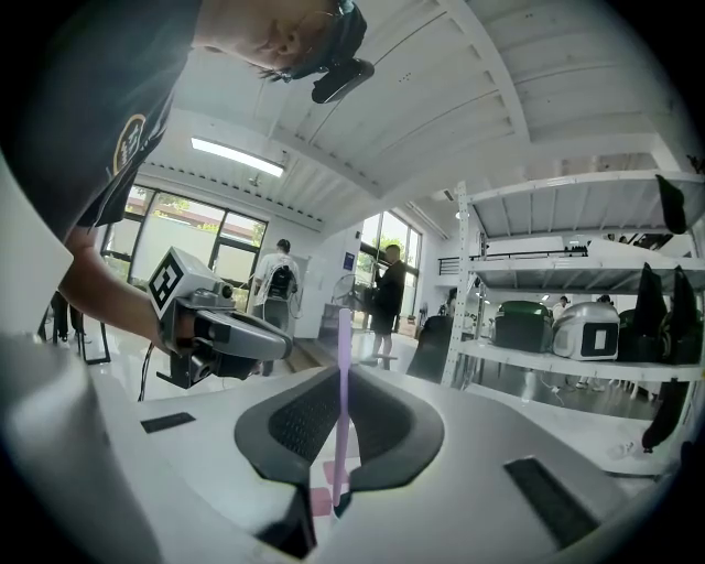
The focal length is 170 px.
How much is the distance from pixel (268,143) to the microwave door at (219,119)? I can't tell, because I don't see any microwave door.
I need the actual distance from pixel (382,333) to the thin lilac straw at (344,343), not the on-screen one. 2.03 m
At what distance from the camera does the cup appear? The camera can't see the cup from here.
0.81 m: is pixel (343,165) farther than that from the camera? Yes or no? yes
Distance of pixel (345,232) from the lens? 3.99 m
